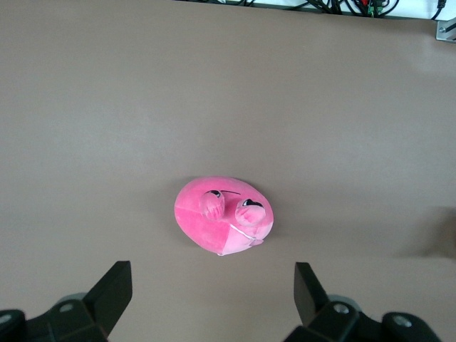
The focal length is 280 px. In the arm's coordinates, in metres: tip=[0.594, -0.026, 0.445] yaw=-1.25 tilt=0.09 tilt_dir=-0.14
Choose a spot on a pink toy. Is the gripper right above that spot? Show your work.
Pink toy: pixel (222, 213)
Where the gripper would land: (217, 213)
Offset right in the image ≈ 0.009 m
Offset up in the image ≈ -0.003 m
Image right, in the arm's axes = (cos(yaw), sin(yaw)) = (cos(-1.25), sin(-1.25)) = (0.315, -0.949)
Image up, in the arm's axes = (-sin(yaw), cos(yaw)) = (0.949, 0.315)
Move = offset right × image right + offset up × image up = 0.009 × (0.315, -0.949) + (-0.003) × (0.949, 0.315) = (0.000, -0.009) m
Target = tip + move = (0.594, -0.026) + (0.000, -0.009) = (0.594, -0.035) m
Distance to move = √(0.000² + (-0.009)²) = 0.009 m
Lined up (within 0.02 m)? 0.009 < 0.02, so yes
